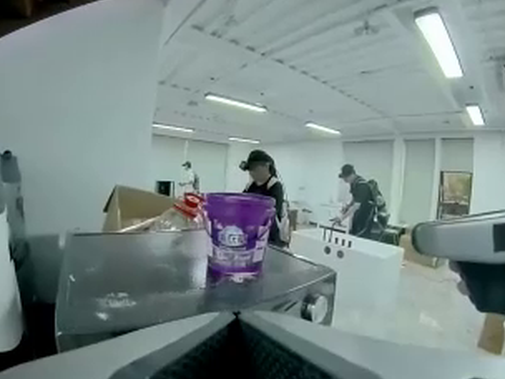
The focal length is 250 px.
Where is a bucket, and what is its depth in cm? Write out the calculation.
Pixel: (238, 218)
Endpoints: (210, 236), (268, 236)
Size in the image = 268 - 210 = 58 px
Real size ≈ 12.8 cm
Depth = focal length × real size / size in the image = 250 × 12.8 / 58 = 55.2 cm
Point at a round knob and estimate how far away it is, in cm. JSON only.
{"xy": [314, 306], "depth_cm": 49.7}
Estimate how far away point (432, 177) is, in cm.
456.7
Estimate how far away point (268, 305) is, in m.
0.43
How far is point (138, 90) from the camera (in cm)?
160.7
